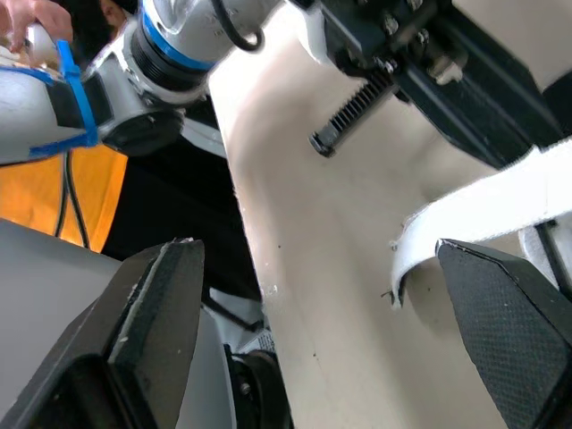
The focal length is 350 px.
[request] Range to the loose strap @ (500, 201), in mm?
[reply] About 95 mm
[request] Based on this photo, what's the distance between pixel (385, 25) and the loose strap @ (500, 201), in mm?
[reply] About 67 mm
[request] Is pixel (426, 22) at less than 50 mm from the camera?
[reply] Nope
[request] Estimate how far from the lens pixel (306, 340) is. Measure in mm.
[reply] About 190 mm
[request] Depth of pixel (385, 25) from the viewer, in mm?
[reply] About 114 mm
